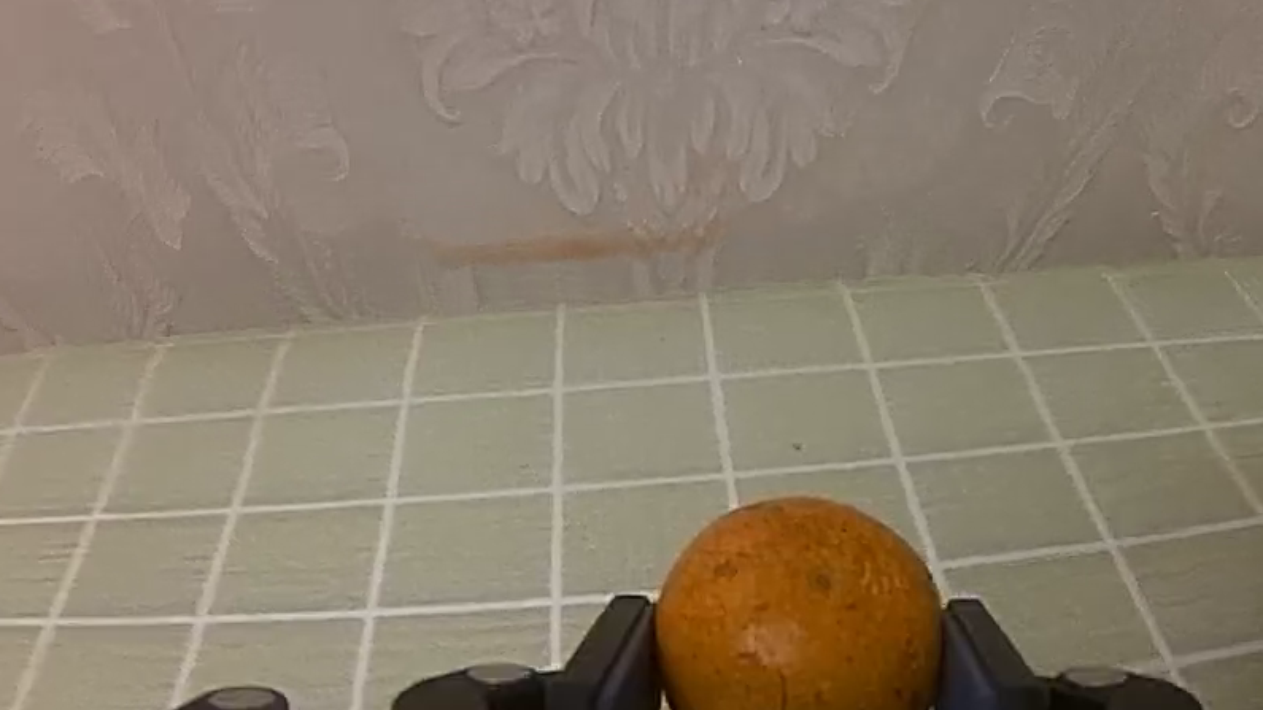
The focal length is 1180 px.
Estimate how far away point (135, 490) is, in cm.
25.2
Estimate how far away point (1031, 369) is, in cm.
29.2
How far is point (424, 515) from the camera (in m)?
0.246
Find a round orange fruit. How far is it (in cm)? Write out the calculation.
Location: (791, 618)
Edge pixels: (656, 640), (938, 640)
Span in pixels = 938 - 656 = 282 px
Physical span: about 3.4 cm
Depth = focal length * physical span / span in pixels = 1180 * 3.4 / 282 = 14.2 cm
